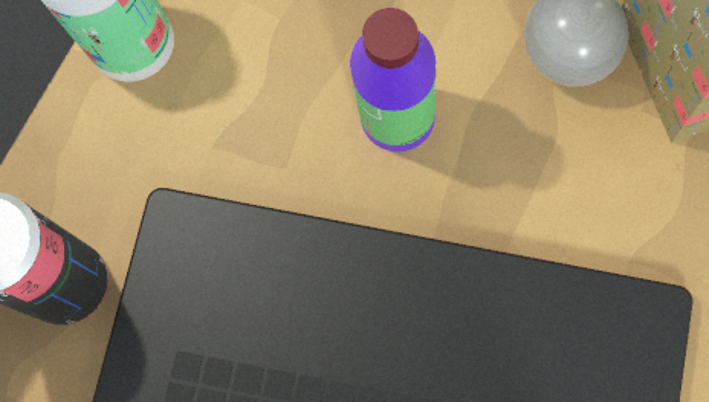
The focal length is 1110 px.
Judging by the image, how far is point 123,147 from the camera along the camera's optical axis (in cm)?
73.9

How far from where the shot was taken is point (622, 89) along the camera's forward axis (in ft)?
2.381

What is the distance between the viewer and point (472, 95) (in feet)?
2.400

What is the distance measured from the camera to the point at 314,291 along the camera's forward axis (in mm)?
696

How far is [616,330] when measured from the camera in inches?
26.65

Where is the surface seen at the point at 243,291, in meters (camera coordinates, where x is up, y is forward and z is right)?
(-0.055, 0.699, -0.068)

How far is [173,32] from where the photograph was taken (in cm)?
75.4

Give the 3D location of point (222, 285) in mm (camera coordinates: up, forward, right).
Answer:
(-52, 700, -81)

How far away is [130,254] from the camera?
0.721 metres

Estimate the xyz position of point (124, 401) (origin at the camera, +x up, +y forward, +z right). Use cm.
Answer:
(-12.0, 68.8, -13.7)

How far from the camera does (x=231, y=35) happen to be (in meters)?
0.752

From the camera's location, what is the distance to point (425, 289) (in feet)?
2.267
